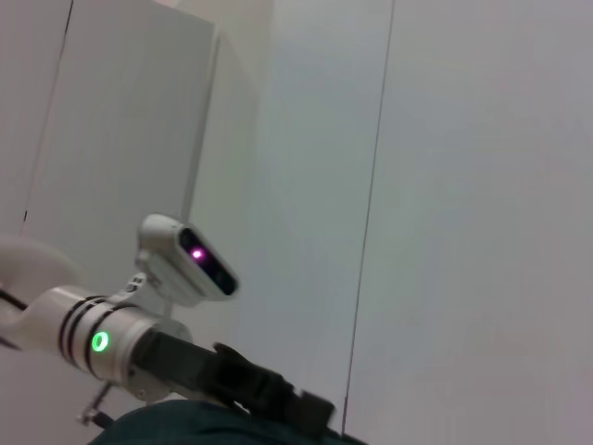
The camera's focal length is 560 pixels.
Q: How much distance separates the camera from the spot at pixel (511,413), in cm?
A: 49.8 cm.
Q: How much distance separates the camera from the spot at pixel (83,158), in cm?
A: 121.8 cm.
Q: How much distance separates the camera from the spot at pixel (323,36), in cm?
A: 89.3 cm.
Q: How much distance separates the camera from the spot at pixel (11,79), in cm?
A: 117.1 cm.
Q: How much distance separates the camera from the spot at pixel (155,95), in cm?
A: 129.8 cm.
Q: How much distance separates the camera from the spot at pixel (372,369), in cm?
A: 66.7 cm.
